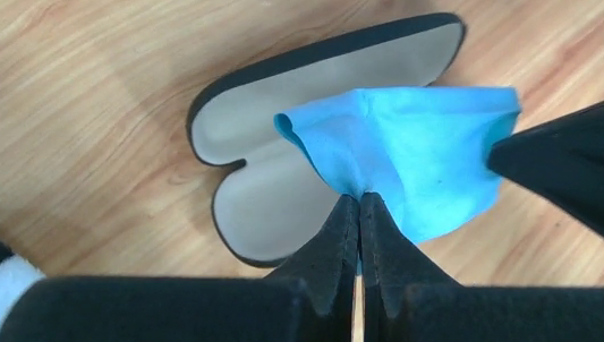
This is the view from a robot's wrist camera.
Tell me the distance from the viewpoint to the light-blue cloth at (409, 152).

18.8 cm.

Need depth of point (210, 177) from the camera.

26.4 cm.

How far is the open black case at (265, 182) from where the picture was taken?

27.5 cm.

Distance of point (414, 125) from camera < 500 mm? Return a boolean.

True

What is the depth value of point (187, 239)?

26.5 cm.

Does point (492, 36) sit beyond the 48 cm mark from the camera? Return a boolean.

False

